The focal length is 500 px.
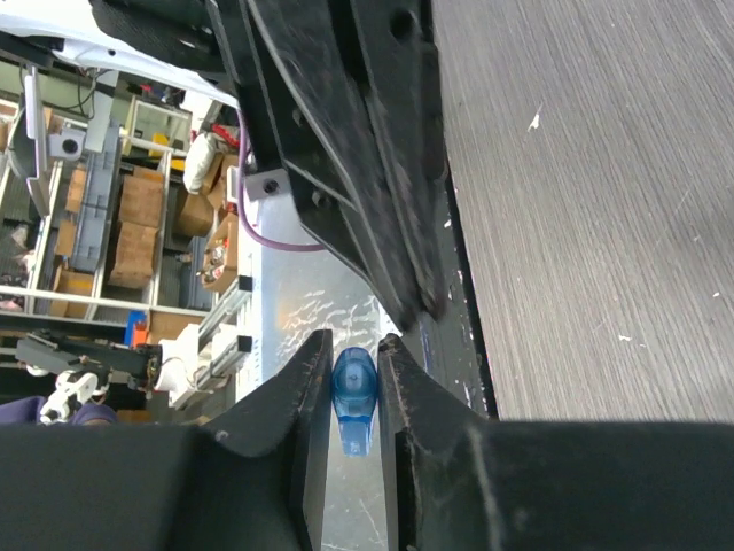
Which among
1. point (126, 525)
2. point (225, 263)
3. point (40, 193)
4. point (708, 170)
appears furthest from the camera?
point (225, 263)

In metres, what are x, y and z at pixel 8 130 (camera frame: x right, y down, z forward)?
(-2.630, -1.065, 3.596)

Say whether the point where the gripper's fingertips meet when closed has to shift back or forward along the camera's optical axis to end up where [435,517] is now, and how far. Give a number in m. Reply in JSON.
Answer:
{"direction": "back", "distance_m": 0.098}

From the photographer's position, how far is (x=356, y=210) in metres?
0.154

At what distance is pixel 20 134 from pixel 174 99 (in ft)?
2.616

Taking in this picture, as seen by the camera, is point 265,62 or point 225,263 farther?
point 225,263

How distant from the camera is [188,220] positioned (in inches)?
160.02

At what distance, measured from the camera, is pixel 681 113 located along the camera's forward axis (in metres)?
0.305

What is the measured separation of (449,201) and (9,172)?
4028 millimetres

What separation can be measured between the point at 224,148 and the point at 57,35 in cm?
319.8

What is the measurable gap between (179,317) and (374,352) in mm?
3451

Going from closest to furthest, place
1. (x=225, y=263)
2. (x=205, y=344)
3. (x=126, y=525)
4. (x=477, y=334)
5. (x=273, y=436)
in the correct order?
(x=126, y=525) < (x=273, y=436) < (x=477, y=334) < (x=205, y=344) < (x=225, y=263)

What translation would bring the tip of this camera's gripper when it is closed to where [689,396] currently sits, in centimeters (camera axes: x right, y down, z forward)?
(18.4, 4.8, 12.6)

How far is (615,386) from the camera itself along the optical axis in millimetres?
312

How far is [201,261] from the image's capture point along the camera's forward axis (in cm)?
397.8

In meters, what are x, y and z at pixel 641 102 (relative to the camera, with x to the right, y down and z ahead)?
(0.182, -0.114, 0.329)

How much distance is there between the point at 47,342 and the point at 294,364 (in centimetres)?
112.2

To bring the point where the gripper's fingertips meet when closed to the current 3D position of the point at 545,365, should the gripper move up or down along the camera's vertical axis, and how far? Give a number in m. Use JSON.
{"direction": "down", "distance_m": 0.045}

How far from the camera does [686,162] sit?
0.298m

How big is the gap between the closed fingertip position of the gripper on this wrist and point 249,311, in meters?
0.783

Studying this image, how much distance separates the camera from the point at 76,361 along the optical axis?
1.007m

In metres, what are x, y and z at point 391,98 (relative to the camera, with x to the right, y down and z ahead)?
(0.007, -0.048, 0.134)

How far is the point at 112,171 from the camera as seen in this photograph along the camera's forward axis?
369.4 cm

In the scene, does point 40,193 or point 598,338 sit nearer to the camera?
point 598,338

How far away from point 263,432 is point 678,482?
58mm

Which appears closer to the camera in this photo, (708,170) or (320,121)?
(320,121)

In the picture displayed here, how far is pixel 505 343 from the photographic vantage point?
39.3 centimetres
